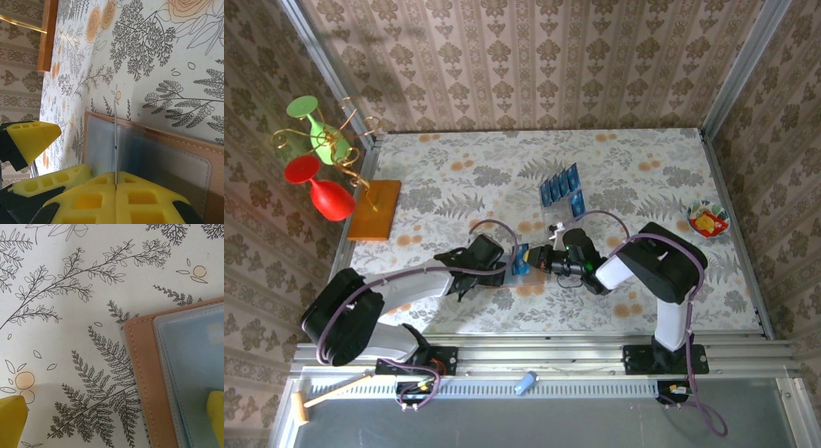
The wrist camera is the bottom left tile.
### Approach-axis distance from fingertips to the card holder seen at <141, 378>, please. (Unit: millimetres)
About 15 mm along the axis.

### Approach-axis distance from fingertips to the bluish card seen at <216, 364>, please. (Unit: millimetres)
About 11 mm along the axis.

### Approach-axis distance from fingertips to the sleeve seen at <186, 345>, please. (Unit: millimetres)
About 16 mm along the axis.

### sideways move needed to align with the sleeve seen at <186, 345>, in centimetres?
It's 3.7 cm right.

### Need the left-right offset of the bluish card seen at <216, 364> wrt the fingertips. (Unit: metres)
Roughly 0.053 m right for the bluish card seen at <216, 364>.

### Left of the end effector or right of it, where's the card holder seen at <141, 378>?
Going by the photo, right.

